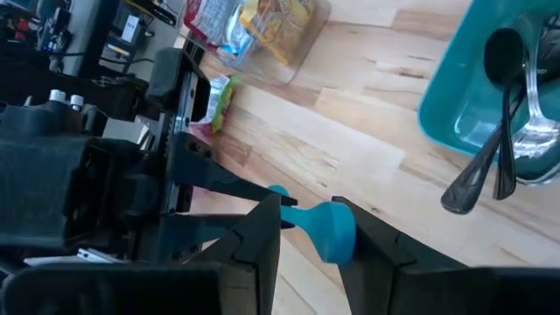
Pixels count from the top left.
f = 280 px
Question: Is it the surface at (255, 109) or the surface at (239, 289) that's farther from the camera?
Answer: The surface at (255, 109)

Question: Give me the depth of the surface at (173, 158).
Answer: 15.9 centimeters

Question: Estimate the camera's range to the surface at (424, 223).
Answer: 28.2 centimeters

